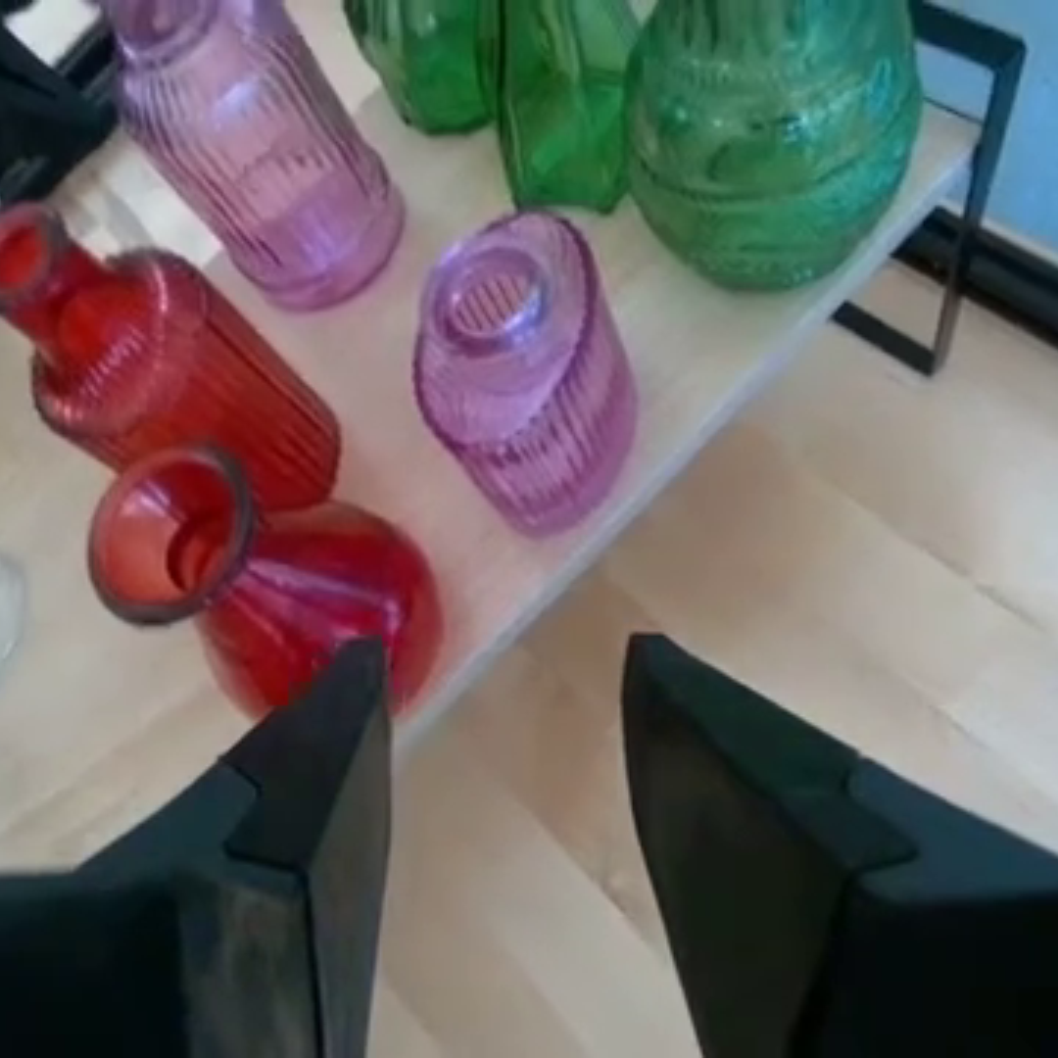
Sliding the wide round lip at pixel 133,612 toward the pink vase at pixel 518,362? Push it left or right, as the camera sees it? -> right
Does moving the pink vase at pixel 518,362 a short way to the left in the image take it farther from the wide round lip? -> no
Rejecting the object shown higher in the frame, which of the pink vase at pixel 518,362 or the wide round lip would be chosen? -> the wide round lip
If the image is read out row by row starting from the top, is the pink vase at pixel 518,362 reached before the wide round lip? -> yes
